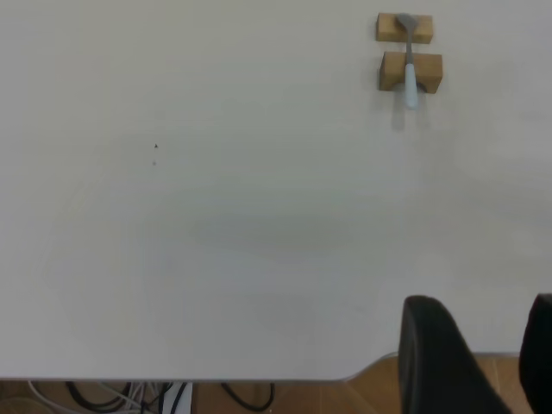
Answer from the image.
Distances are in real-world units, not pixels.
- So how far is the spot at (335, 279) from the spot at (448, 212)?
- approximately 5 in
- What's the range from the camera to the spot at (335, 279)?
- approximately 19 in
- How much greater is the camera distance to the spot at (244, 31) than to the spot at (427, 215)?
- approximately 4 in
